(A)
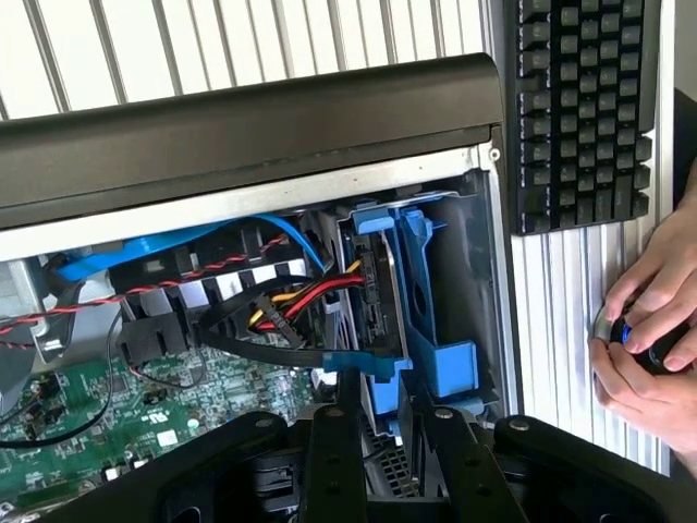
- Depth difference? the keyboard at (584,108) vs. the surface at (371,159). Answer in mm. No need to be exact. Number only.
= 156
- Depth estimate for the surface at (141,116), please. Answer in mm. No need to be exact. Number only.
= 154
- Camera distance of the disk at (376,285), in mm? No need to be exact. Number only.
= 192
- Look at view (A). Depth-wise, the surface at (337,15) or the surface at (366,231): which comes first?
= surface at (366,231)
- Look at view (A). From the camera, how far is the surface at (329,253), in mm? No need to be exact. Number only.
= 241
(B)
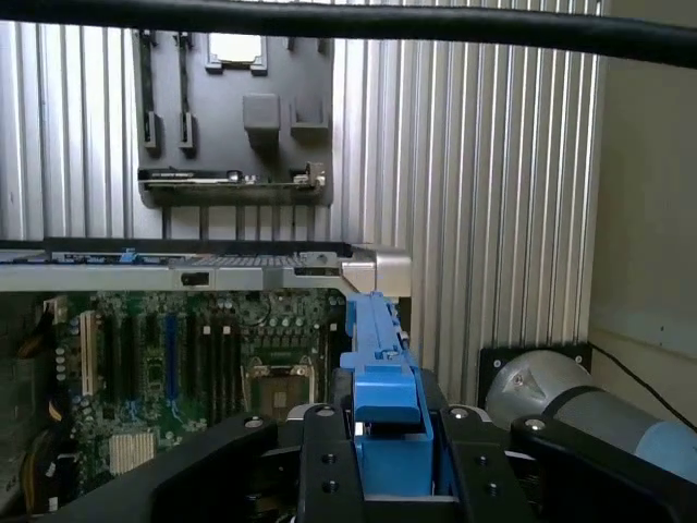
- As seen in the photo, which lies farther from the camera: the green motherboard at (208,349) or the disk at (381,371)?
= green motherboard
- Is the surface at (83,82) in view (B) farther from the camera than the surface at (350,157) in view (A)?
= yes
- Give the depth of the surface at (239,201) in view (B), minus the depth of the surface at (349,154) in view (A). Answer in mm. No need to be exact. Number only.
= 298
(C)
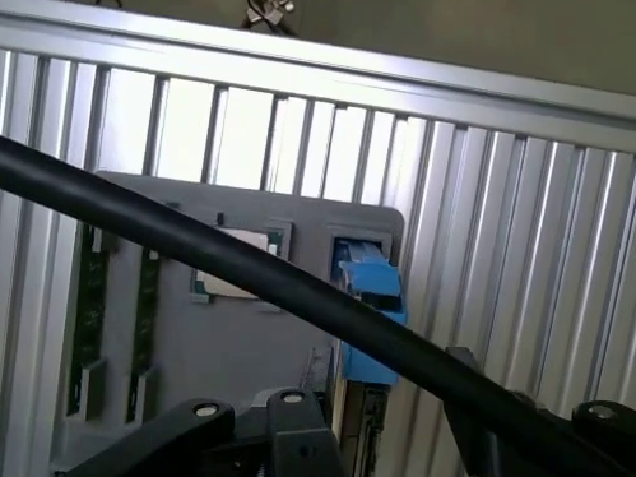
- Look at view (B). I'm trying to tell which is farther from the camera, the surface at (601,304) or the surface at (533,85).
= surface at (601,304)
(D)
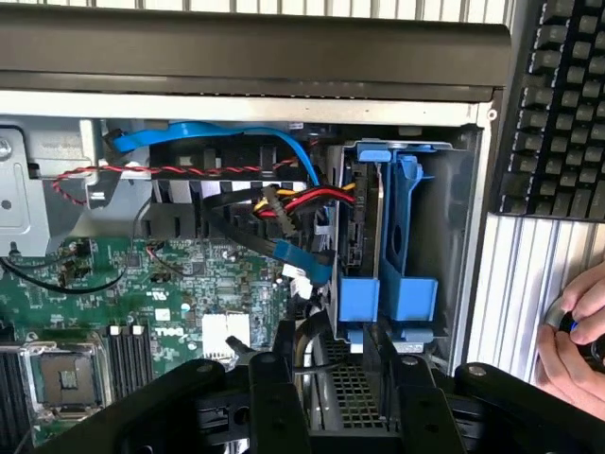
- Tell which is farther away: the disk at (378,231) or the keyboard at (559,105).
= keyboard
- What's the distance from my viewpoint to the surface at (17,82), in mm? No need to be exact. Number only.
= 164
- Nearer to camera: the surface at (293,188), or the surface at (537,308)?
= surface at (293,188)
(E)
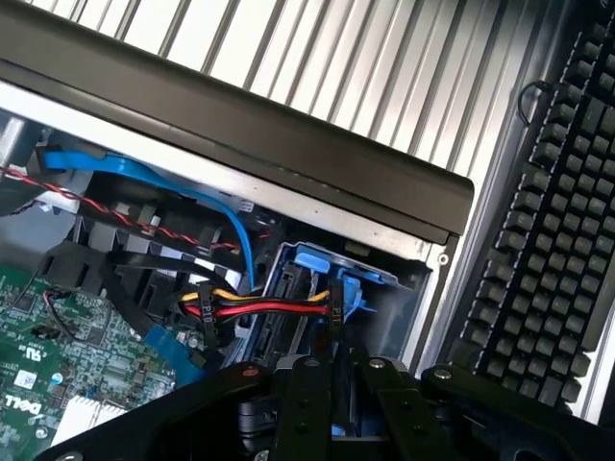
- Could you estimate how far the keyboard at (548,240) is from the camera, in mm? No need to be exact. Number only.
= 316
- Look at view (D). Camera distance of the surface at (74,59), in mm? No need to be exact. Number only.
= 161
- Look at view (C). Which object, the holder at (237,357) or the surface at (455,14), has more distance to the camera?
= surface at (455,14)
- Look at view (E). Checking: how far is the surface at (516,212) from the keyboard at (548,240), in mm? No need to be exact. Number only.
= 35
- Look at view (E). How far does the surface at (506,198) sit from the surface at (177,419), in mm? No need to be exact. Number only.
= 339
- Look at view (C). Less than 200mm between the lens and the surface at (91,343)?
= no
